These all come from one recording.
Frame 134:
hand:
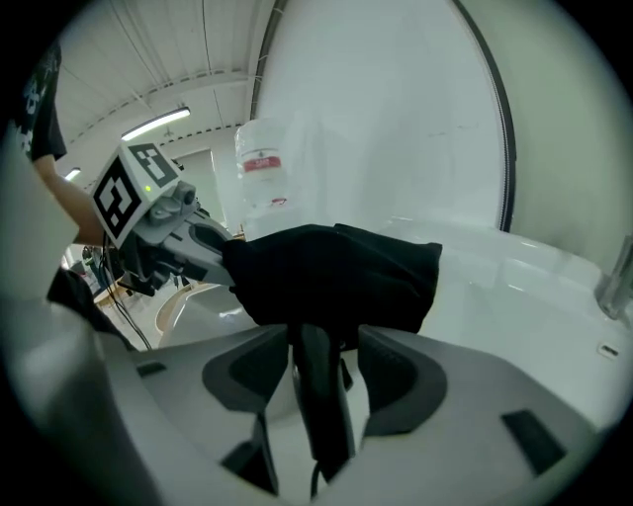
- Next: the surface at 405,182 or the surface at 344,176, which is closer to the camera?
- the surface at 405,182
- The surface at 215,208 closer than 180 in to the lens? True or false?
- true
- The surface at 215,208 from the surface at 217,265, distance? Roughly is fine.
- 141 in
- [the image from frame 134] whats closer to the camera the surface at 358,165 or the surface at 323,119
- the surface at 358,165
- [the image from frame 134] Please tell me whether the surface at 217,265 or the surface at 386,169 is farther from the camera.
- the surface at 386,169
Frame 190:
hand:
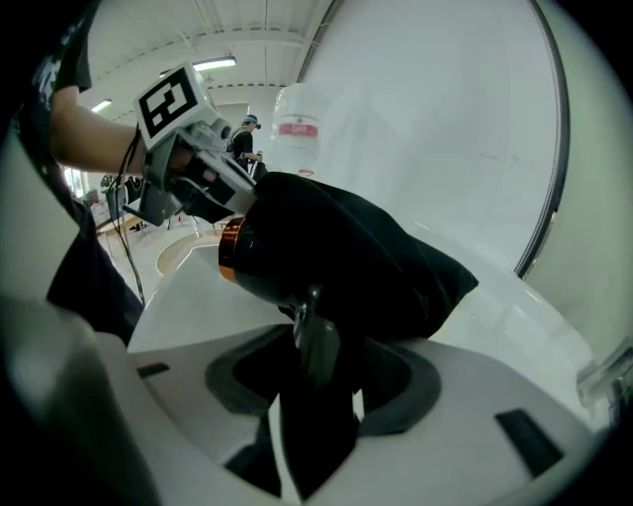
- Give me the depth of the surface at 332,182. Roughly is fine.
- 35 in
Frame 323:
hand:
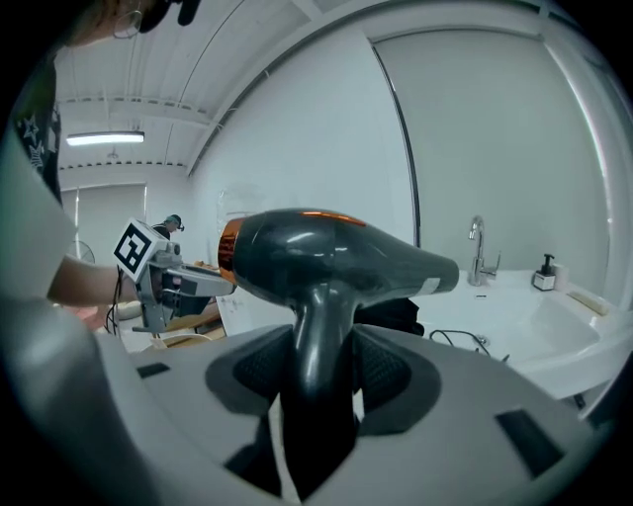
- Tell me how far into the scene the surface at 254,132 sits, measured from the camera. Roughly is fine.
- 42 in
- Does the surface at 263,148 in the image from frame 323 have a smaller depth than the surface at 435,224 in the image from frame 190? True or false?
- false
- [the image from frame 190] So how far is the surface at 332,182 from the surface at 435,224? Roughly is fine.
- 28 in
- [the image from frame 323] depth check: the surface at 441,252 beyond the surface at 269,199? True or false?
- false
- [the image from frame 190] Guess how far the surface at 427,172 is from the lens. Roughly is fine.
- 12 in
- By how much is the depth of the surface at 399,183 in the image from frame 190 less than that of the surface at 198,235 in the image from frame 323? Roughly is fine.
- 74 in
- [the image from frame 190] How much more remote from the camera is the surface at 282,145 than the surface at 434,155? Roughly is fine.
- 14 in
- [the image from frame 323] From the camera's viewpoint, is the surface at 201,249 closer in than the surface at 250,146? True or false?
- false
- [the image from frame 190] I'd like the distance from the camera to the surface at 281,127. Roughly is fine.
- 23 in
